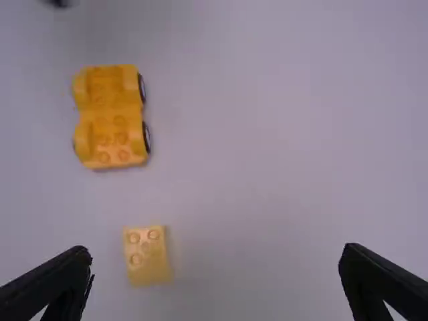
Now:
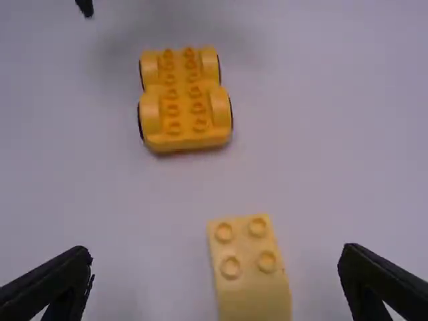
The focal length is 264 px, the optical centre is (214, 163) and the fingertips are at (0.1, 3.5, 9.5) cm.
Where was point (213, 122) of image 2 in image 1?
[132, 151]
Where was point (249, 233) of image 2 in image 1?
[148, 238]
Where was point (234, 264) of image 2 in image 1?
[138, 257]
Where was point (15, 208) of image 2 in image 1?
out of view
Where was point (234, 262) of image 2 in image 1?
[138, 256]
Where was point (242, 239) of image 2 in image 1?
[144, 242]
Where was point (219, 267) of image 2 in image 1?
[129, 258]
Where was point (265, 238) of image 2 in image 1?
[158, 241]
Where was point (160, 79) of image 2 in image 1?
[91, 103]
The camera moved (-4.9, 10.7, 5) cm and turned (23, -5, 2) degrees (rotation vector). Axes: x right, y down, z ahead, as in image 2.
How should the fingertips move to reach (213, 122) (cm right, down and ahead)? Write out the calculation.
Match in image 1: (132, 151)
Lens distortion: small
With the camera's turn undone = (132, 151) rotated by (-23, 5, -2) degrees = (154, 263)
Shift in y = 263 - 122 = 141 px
Pixels from centre = 263 - 163 = 100 px
Depth = (focal length * move down - pixels from centre * move ahead) / shift = (264 * 10.7 - 100 * 5) / 141 = (2824.8 - 500) / 141 = 2324.8 / 141 = 16.5 cm
Right of the camera = (x - centre x) * depth / focal length = (213 - 214) * 16.5 / 264 = -0.1 cm
Down from the camera = (y - centre y) * depth / focal length = (122 - 163) * 16.5 / 264 = -2.6 cm
Offset = (right, down, depth) - fingertips = (-0.1, -2.6, 16.5) - (0.1, 3.5, 9.5) = (-0.2, -6.1, 7.0) cm
Would the fingertips close on that exact spot? no
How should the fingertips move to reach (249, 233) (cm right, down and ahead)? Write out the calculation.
Match in image 1: (148, 238)
Lens distortion: small
With the camera's turn undone = (148, 238) rotated by (-23, 5, -2) degrees = (165, 375)
Shift in y = 375 - 233 = 142 px
Pixels from centre = 375 - 163 = 212 px
Depth = (focal length * move down - pixels from centre * move ahead) / shift = (264 * 10.7 - 212 * 5) / 142 = (2824.8 - 1060) / 142 = 1764.8 / 142 = 12.4 cm
Right of the camera = (x - centre x) * depth / focal length = (249 - 214) * 12.4 / 264 = 1.6 cm
Down from the camera = (y - centre y) * depth / focal length = (233 - 163) * 12.4 / 264 = 3.3 cm
Offset = (right, down, depth) - fingertips = (1.6, 3.3, 12.4) - (0.1, 3.5, 9.5) = (1.5, -0.2, 2.9) cm
Would the fingertips close on that exact spot? no
